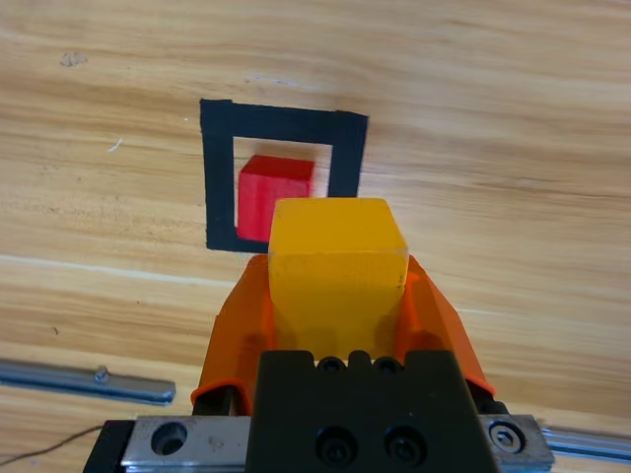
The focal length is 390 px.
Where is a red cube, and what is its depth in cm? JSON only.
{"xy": [268, 179], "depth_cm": 20.7}
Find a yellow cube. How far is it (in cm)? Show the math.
Pixel: (338, 250)
Endpoints: (269, 278), (404, 278)
Size in pixels = 404 - 269 = 135 px
True size ~ 4.0 cm
Depth = focal length * true size / size in pixels = 390 * 4.0 / 135 = 11.6 cm
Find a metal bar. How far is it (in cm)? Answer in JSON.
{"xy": [97, 383], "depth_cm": 33.9}
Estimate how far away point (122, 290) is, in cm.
30.4
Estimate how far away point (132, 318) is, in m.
0.316
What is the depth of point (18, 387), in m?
0.367
